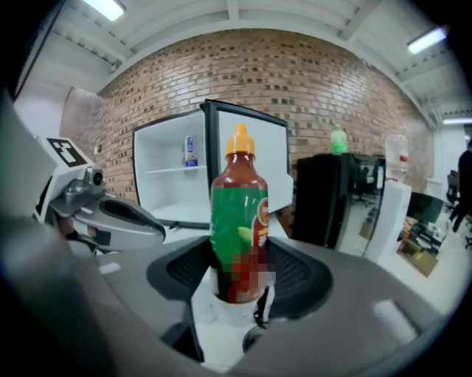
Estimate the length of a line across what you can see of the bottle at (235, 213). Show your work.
True size ≈ 4.6 cm
Edges: (212, 213), (268, 214)
Size in pixels = √((268 − 212)² + (214 − 213)²) = 56 px
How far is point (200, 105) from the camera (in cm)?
32.9
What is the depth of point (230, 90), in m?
0.672
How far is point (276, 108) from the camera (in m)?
0.674
